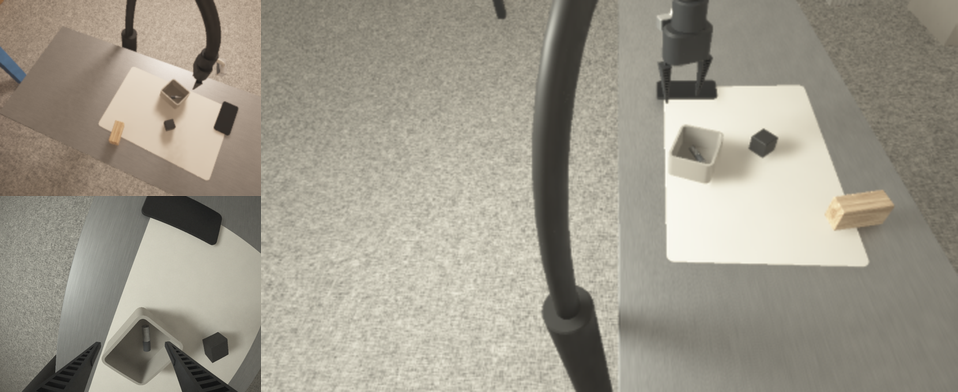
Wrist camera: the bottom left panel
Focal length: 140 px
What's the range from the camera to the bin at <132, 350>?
10.6 inches

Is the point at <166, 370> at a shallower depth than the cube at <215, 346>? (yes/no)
No

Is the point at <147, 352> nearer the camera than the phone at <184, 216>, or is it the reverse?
The phone at <184, 216>

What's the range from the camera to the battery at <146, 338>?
9.8 inches

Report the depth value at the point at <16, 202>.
39.2 inches

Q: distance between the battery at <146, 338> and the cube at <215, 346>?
5.4 inches

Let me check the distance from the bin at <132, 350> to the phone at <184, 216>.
10.8 inches

